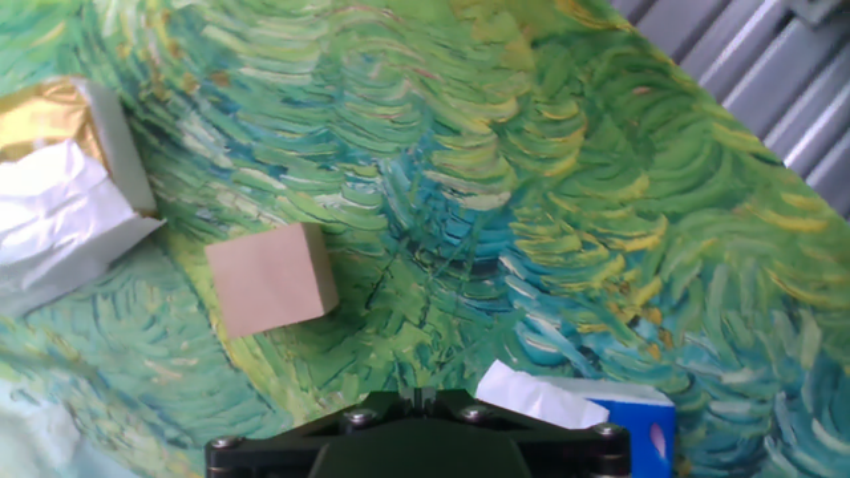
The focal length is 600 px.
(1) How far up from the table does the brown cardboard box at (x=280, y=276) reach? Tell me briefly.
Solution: It's 6.0 centimeters tall.
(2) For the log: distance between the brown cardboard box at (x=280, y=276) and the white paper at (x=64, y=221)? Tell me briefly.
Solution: roughly 13.5 centimeters
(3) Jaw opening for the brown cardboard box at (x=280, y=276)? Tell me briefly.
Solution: Best guess: 7.0 centimeters.
